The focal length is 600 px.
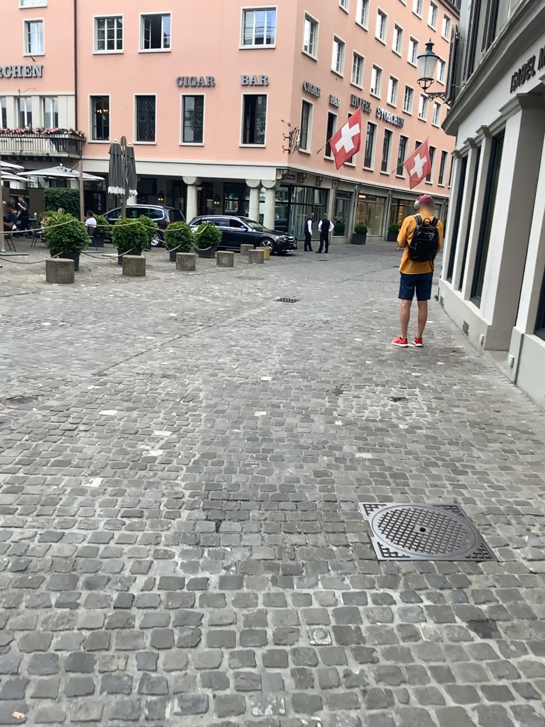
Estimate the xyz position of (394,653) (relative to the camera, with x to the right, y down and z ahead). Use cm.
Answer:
(40, 97, 198)

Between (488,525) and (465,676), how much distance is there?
1.08 metres

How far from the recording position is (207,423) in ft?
13.4

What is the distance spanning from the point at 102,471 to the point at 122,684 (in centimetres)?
159

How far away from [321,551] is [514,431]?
215 centimetres

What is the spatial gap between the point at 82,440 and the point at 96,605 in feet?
5.39

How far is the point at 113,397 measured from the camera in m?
4.44

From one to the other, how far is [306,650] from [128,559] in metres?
0.87

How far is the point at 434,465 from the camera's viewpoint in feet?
11.6

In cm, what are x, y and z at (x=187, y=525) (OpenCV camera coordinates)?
(-38, 78, 277)

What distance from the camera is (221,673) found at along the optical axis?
186cm

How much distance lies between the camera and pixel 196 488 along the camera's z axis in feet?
10.3

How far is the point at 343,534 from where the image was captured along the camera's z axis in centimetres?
274

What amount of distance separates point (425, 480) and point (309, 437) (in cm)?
85

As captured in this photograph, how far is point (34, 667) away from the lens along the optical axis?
1865mm

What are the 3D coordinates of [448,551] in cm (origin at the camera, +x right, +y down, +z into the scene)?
(77, 85, 263)

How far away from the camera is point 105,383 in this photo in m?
4.72

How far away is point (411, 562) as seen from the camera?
8.30 feet
